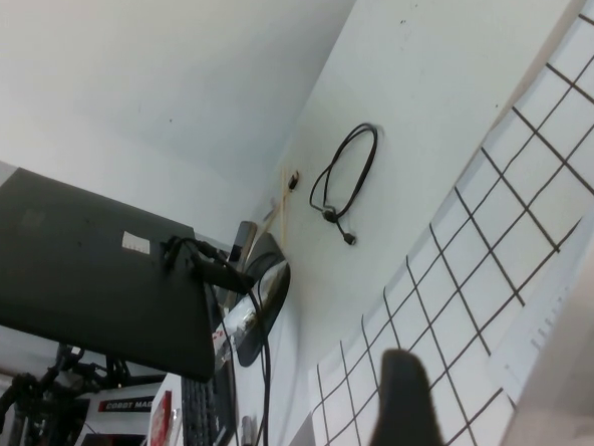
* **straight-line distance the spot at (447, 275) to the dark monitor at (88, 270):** 45.9 cm
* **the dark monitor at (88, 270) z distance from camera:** 75.2 cm
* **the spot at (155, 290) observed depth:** 77.7 cm
